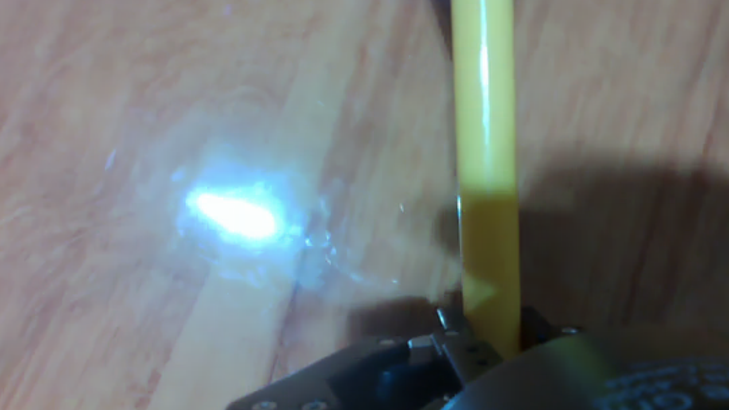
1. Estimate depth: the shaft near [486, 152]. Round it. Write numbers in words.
eighteen centimetres
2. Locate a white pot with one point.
not found
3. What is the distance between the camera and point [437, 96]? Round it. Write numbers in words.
twenty-eight centimetres
